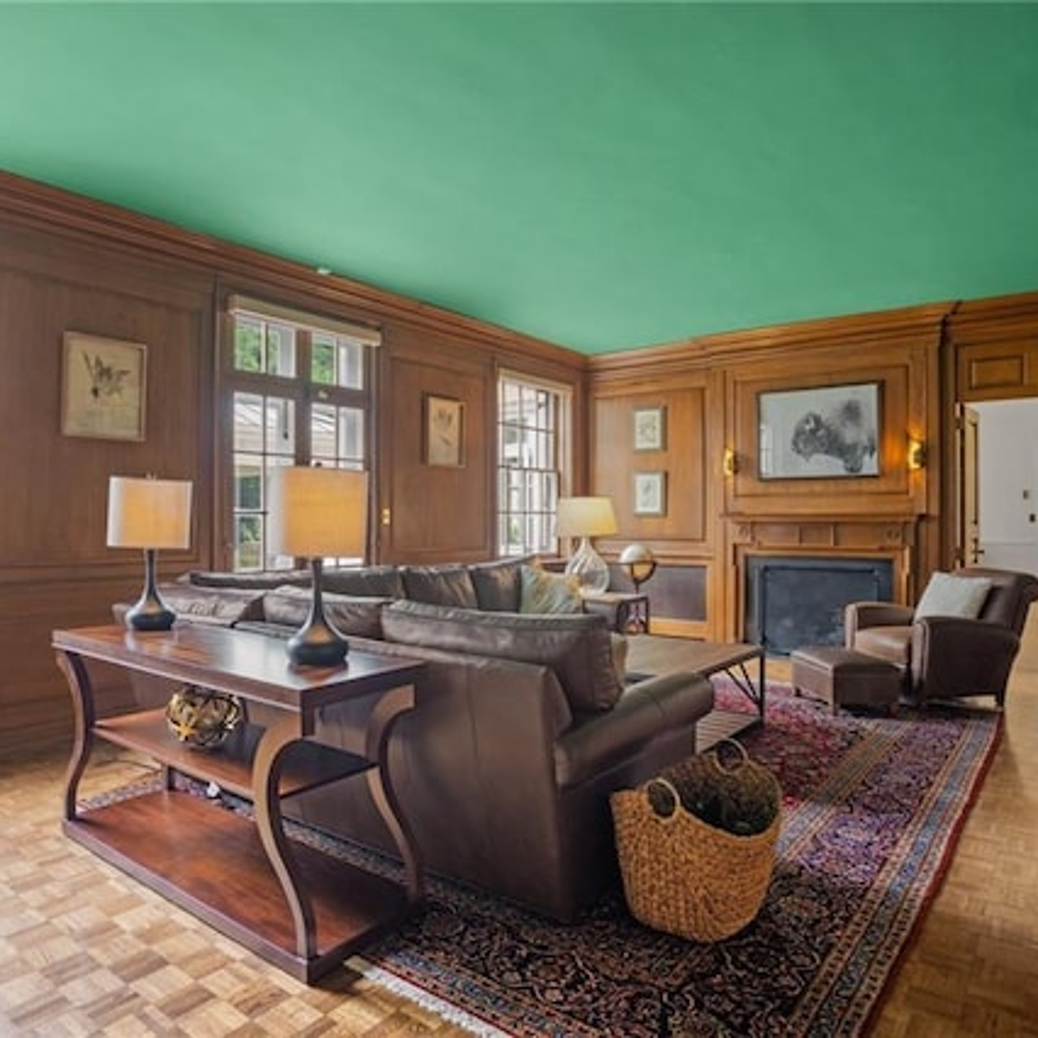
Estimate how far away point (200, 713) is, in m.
2.559
